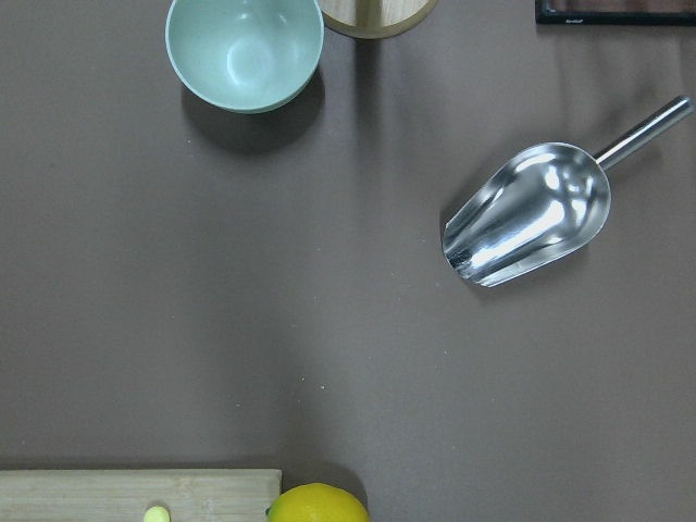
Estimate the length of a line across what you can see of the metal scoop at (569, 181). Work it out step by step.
True span ≈ 9.0 cm
Edges: (551, 142), (594, 236)
Apparent span = √((594 - 551)² + (236 - 142)²) = 103 px
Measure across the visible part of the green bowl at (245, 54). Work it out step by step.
True span ≈ 12.7 cm
Edges: (169, 56), (319, 56)
Apparent span = 319 - 169 = 150 px
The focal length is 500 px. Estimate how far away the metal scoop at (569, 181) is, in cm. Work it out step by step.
Depth = focal length · true span / apparent span = 500 · 9.0 / 103 = 43.7 cm
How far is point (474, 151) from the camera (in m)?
0.477
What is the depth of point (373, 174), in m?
0.475
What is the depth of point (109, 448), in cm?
46.1
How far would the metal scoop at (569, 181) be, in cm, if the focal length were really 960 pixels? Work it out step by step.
Depth = focal length · true span / apparent span = 960 · 9.0 / 103 = 83.9 cm
